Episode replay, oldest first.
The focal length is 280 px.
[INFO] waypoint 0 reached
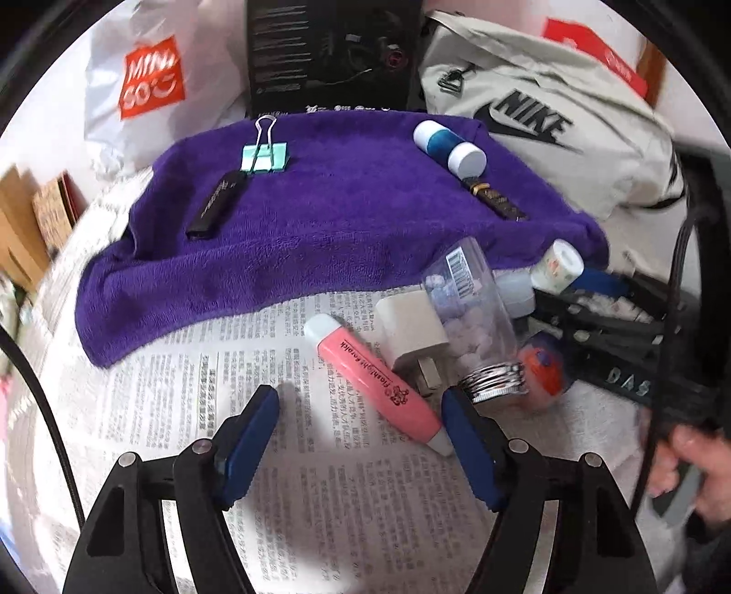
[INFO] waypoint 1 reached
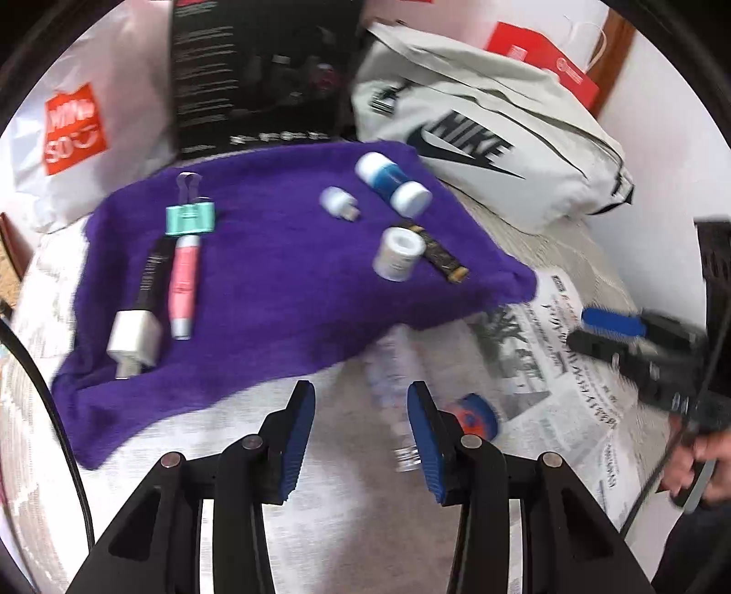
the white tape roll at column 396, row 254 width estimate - 3 centimetres.
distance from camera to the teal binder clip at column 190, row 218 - 19 centimetres.
